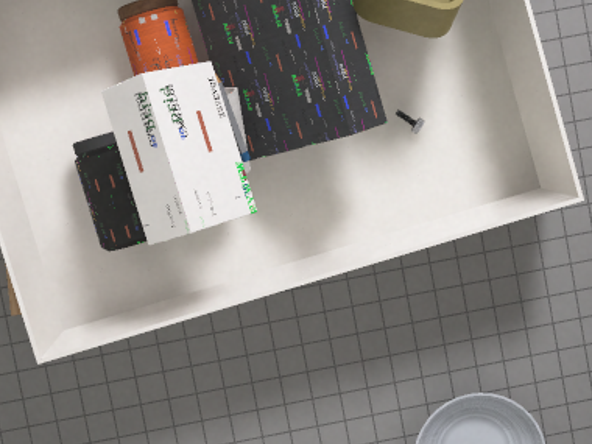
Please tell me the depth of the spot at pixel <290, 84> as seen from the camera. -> 1.32m.
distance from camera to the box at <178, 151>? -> 1.23m.
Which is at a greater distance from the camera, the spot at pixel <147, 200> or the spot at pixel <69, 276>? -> The spot at pixel <69, 276>.
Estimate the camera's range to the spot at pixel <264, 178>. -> 1.45m.
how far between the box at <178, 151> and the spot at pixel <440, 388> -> 0.48m.
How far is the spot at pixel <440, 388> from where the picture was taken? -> 1.49m.
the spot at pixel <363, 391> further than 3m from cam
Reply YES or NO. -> NO.
